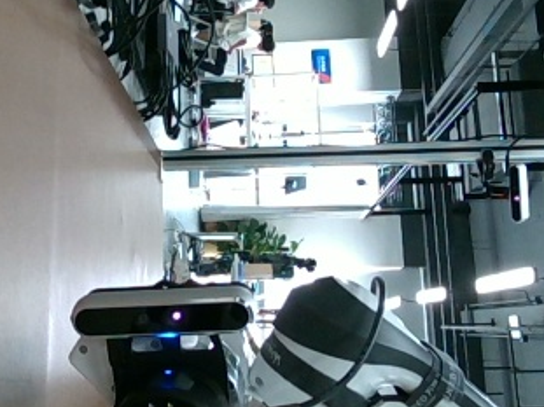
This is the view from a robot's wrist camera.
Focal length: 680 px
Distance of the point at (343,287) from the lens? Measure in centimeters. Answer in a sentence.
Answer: From where the picture was taken, the point at (343,287) is about 72.1 centimeters away.
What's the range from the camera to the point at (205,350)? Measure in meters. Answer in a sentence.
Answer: The depth of the point at (205,350) is 0.458 meters.
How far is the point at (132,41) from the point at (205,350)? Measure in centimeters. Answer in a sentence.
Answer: The 3D distance between the point at (132,41) and the point at (205,350) comes to 72.9 centimeters.
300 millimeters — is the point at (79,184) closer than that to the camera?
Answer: no
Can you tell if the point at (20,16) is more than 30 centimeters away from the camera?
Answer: yes
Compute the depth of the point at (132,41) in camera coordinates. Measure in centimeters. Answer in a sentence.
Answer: In this image, the depth of the point at (132,41) is roughly 106.6 centimeters.
